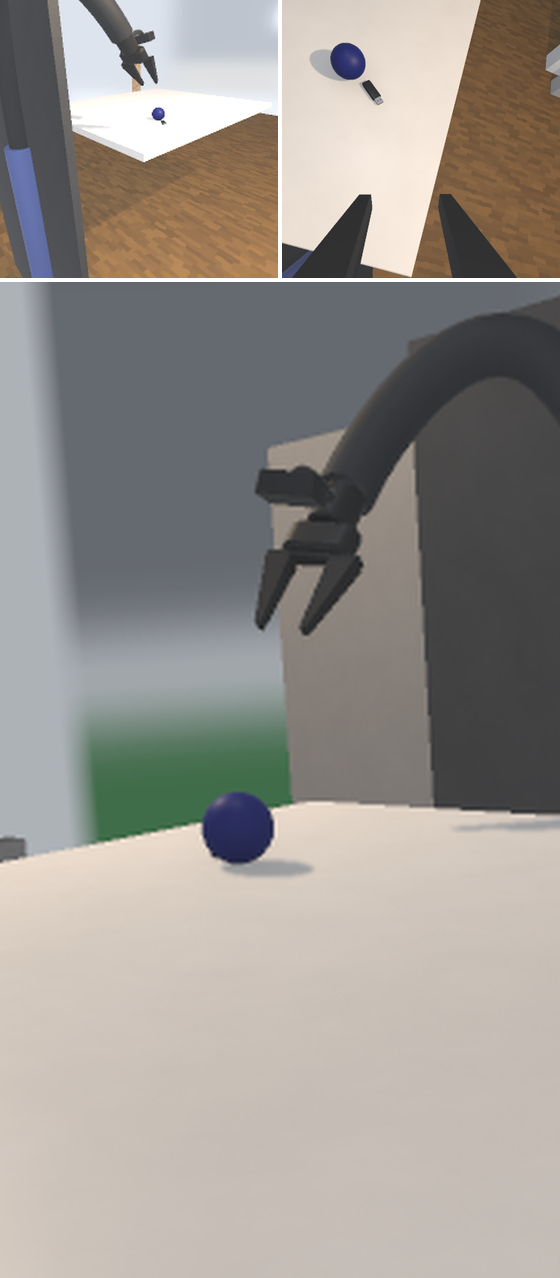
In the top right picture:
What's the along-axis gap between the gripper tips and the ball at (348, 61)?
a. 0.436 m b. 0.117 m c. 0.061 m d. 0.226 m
d
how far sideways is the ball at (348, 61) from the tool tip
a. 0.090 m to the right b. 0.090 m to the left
b
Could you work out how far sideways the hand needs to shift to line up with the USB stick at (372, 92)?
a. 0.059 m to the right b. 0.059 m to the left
b
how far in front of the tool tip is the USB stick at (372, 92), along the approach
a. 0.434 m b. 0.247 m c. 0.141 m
b
